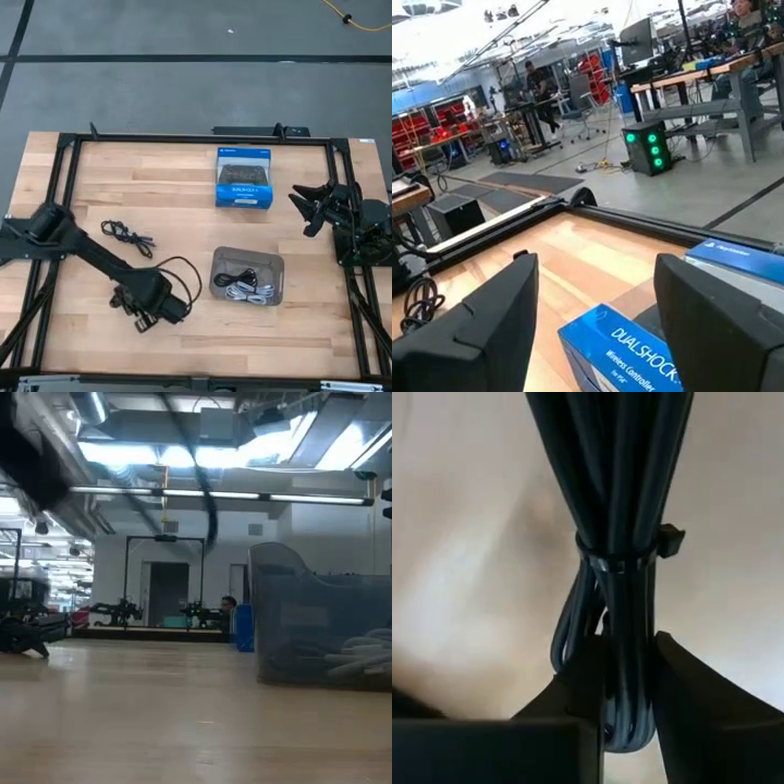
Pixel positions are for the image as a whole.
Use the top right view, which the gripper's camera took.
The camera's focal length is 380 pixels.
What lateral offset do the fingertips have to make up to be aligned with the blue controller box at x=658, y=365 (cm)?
5.4 centimetres to the right
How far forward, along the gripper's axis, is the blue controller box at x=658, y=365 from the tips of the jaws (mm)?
102 millimetres
